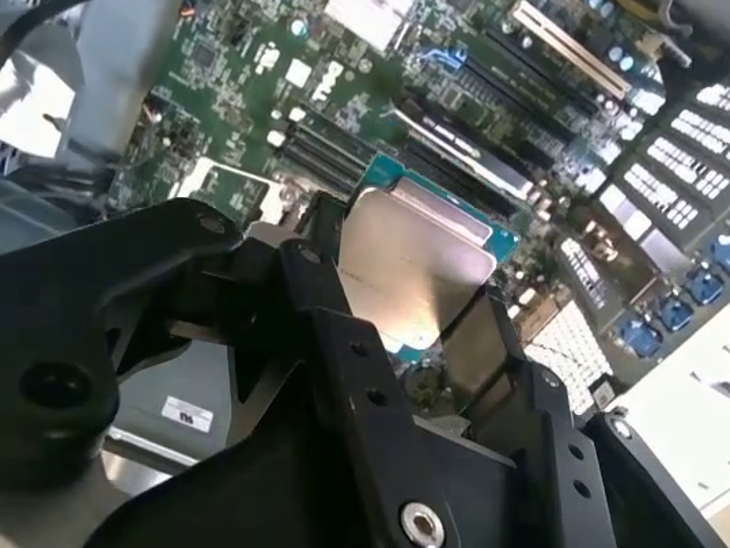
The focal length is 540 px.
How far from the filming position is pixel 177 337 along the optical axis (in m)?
0.099

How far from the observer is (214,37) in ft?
1.091

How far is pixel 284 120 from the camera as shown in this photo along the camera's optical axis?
0.349 metres

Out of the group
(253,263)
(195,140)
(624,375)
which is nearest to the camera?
(253,263)

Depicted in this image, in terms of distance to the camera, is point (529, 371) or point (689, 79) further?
point (689, 79)

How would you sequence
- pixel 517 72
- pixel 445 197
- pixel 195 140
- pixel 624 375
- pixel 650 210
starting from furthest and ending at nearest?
pixel 195 140 > pixel 517 72 > pixel 650 210 > pixel 624 375 > pixel 445 197

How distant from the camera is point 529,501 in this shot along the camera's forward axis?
0.267ft

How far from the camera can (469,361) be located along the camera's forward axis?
0.457 ft

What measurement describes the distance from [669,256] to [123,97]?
0.353m

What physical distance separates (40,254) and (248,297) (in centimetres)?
3.6

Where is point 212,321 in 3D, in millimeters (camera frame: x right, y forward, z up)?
(-29, 103, -9)

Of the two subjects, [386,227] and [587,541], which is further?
[386,227]

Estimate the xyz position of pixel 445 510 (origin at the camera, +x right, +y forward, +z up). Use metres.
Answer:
(0.010, 0.065, -0.029)

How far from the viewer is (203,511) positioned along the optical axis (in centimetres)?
6.1

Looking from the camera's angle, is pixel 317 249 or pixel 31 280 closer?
pixel 31 280

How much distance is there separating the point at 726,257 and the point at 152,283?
0.272 metres

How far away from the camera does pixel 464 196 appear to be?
14.56 inches

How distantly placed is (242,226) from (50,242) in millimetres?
313

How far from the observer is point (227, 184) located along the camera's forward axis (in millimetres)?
379

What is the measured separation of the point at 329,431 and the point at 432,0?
0.306 metres

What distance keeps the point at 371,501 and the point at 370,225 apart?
0.280ft

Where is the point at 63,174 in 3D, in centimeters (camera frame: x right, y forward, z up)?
(-21.8, 39.7, 7.2)

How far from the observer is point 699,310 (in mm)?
267
